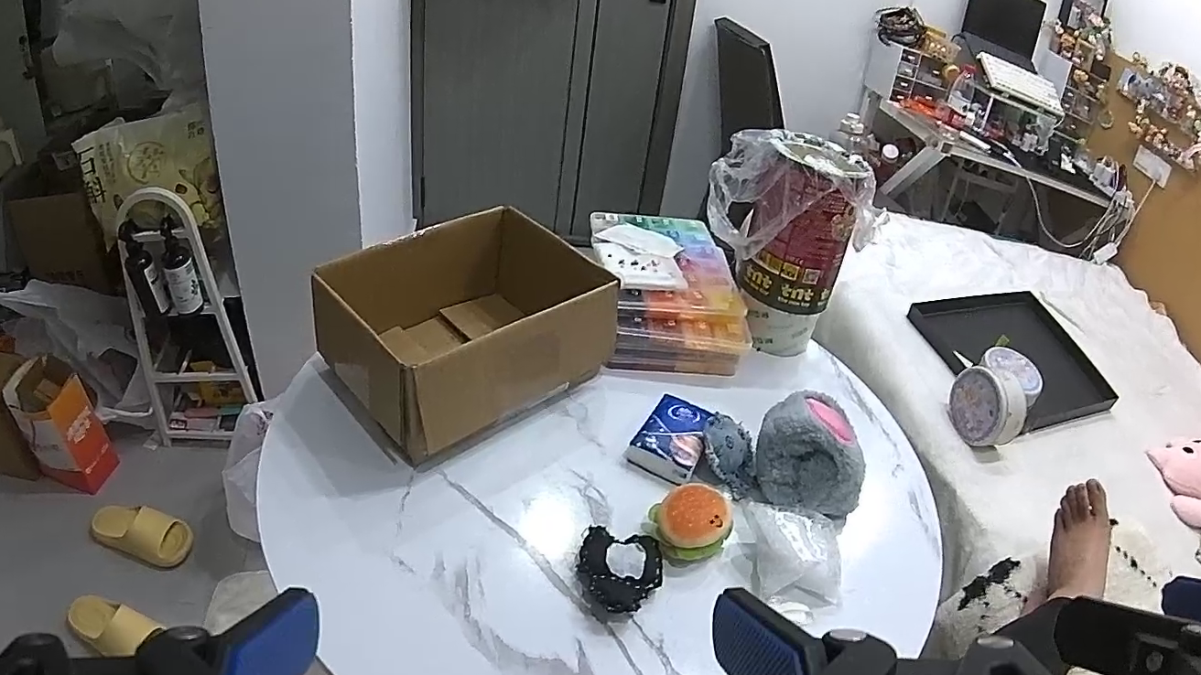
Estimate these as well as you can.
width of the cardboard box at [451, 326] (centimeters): 22.9
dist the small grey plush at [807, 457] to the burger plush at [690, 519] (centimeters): 11.0
